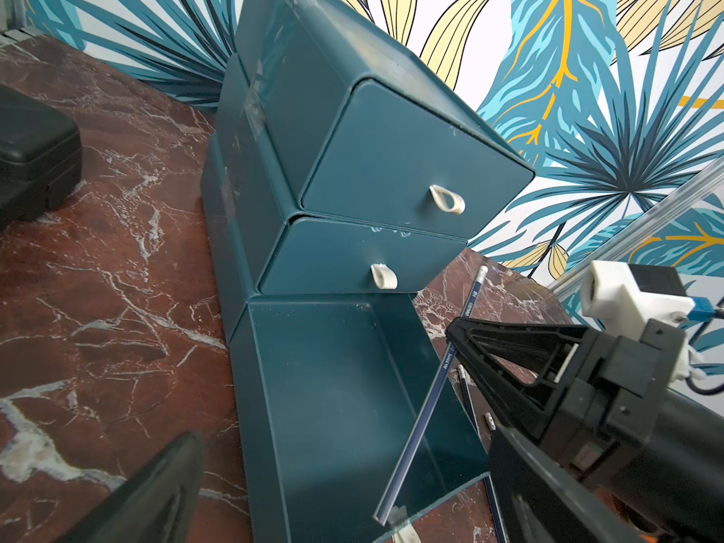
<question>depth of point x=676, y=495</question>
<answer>13.4 cm</answer>
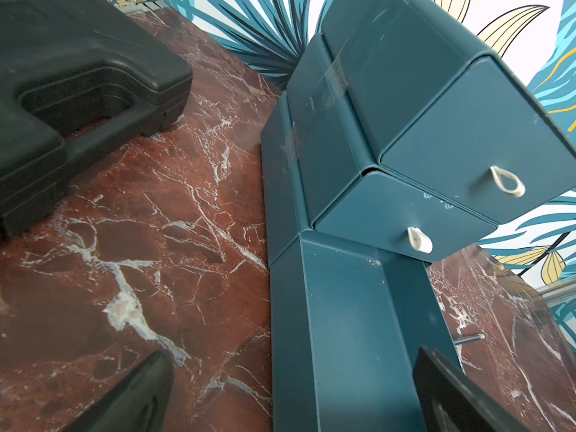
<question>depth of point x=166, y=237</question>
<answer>22.9 cm</answer>
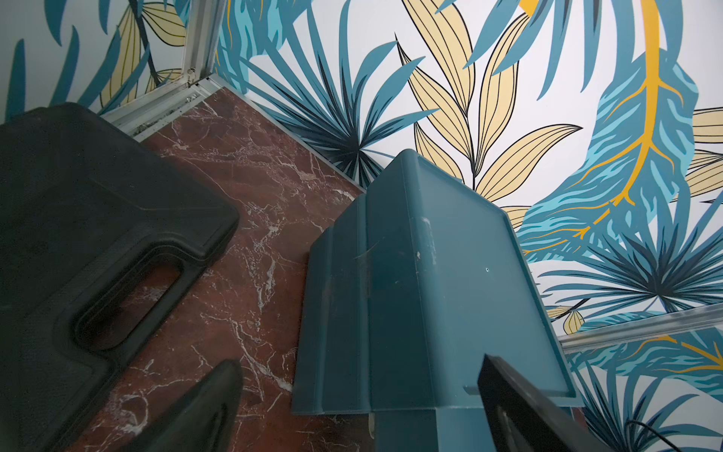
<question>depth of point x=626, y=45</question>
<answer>35.0 cm</answer>
